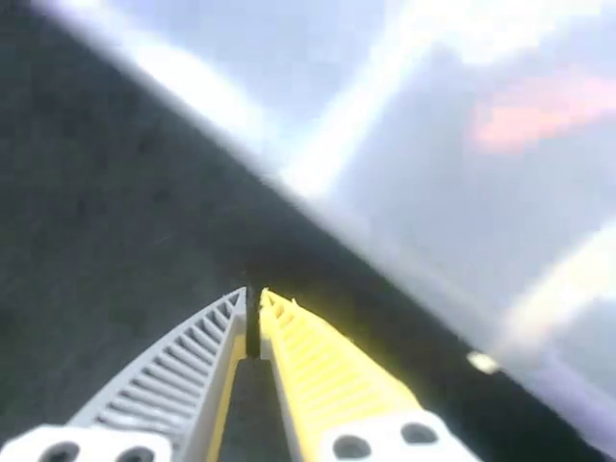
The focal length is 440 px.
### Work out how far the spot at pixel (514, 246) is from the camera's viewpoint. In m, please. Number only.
0.134

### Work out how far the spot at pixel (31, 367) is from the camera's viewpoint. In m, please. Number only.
0.137

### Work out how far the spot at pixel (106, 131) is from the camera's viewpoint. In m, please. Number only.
0.145

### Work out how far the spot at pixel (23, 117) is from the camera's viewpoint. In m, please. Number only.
0.147

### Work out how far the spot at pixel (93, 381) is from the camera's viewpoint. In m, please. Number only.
0.137

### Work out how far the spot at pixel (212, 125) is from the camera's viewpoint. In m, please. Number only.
0.144

